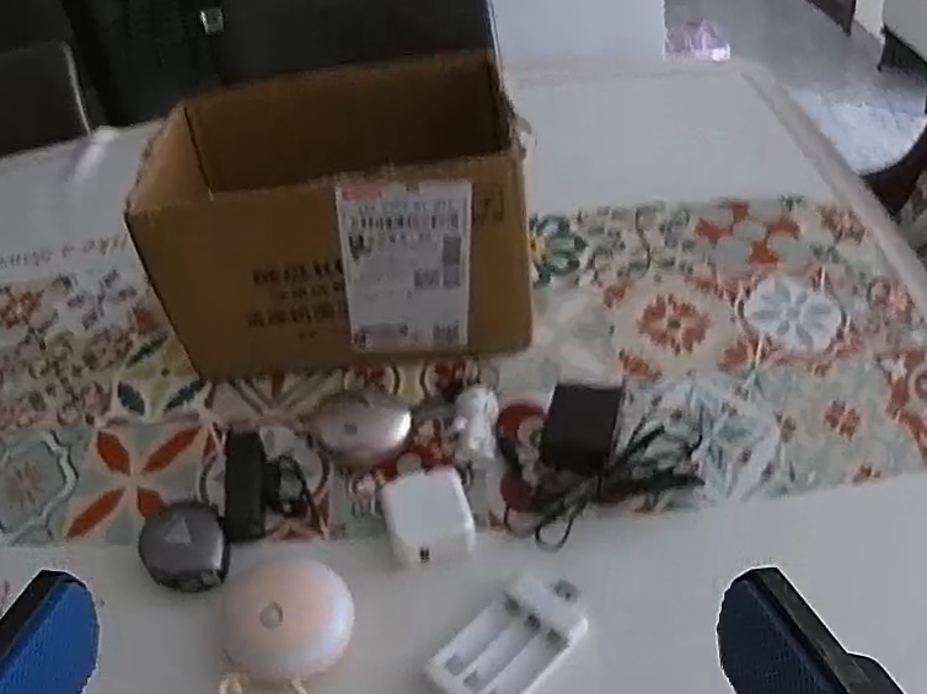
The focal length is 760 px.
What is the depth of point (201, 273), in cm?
45.2
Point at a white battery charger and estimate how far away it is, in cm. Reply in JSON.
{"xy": [508, 654], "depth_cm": 35.8}
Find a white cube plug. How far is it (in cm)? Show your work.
Location: (428, 518)
Opposite edges: (419, 471), (436, 560)
Apparent size = sqrt((436 - 419)^2 + (560 - 471)^2) = 91 px
True size ≈ 5.0 cm
Depth = focal length * true size / apparent size = 760 * 5.0 / 91 = 41.8 cm
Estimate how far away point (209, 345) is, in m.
0.499
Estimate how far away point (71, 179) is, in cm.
81.1
